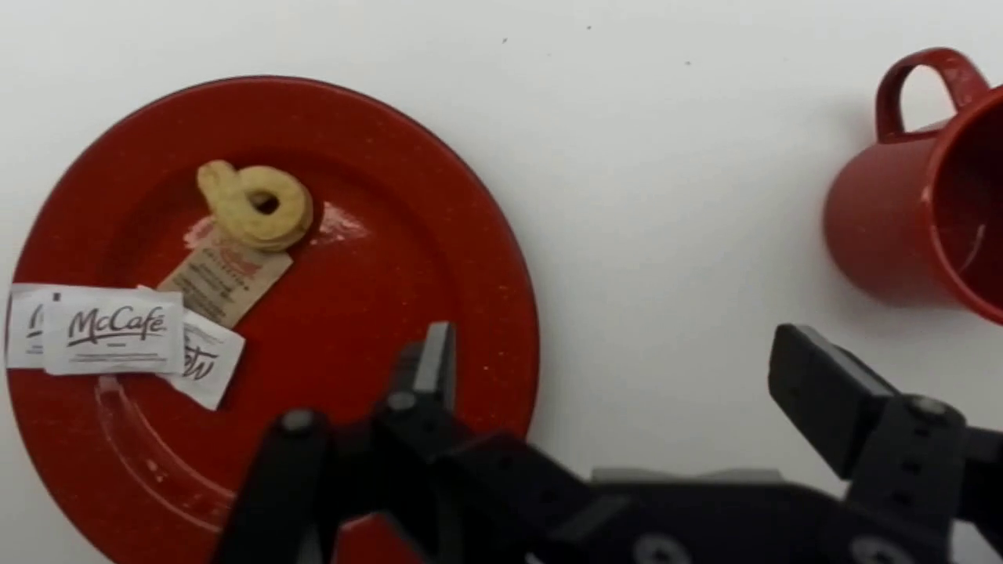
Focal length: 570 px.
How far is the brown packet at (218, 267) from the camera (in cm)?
29.6
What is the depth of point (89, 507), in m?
0.285
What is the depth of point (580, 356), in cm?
29.3
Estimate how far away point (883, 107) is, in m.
0.259
